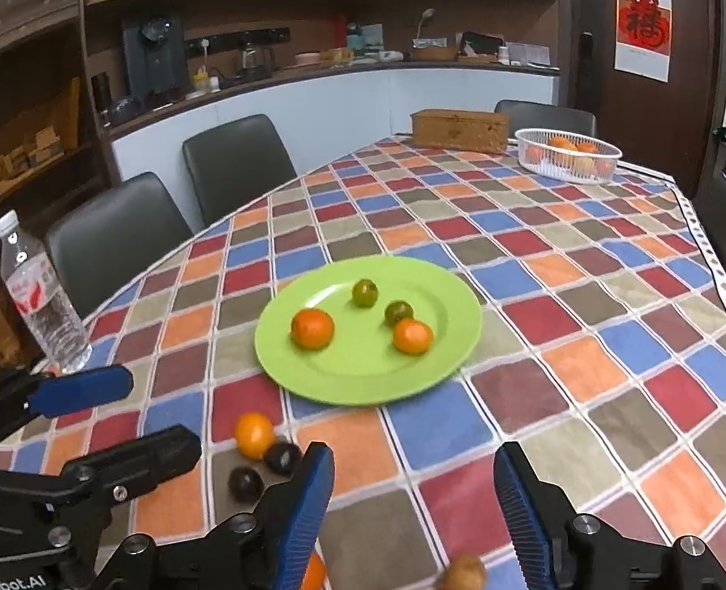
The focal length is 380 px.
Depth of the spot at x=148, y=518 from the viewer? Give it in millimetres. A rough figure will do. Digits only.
229
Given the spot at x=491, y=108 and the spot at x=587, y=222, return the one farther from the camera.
spot at x=491, y=108
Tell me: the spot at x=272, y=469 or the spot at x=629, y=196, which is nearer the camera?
spot at x=272, y=469
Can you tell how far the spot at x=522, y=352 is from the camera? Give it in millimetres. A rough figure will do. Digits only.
326
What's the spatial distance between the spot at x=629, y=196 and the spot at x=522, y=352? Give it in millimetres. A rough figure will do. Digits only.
597
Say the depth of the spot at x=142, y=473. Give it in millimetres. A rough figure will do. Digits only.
103
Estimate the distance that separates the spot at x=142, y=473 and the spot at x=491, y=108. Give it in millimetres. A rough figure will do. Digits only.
2077
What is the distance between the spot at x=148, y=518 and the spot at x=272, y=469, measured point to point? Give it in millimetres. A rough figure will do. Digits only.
120
